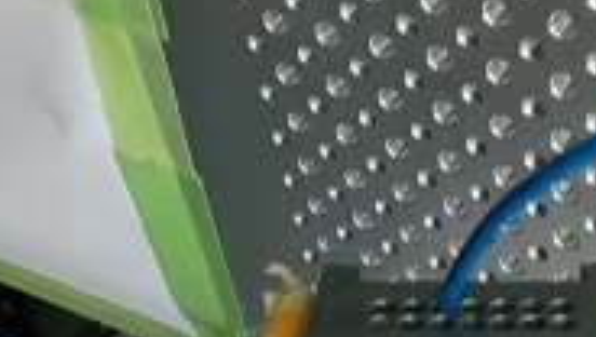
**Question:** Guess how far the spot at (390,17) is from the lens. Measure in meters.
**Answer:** 0.291

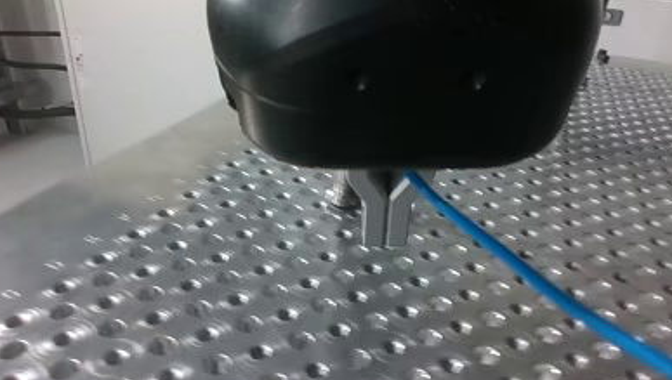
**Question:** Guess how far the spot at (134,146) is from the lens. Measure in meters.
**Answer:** 0.306

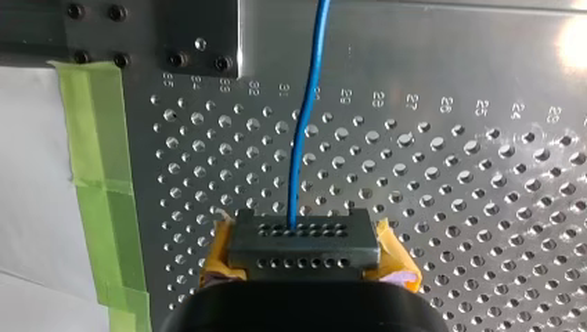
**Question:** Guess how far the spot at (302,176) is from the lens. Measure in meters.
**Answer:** 0.287

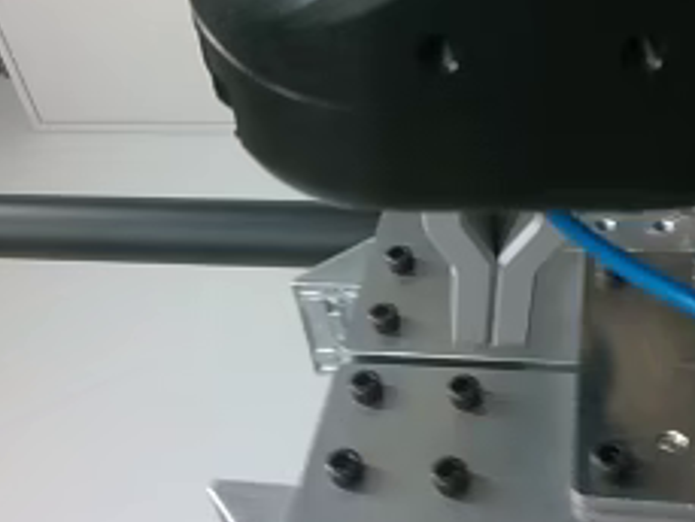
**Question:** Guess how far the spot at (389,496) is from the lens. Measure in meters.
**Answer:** 0.248

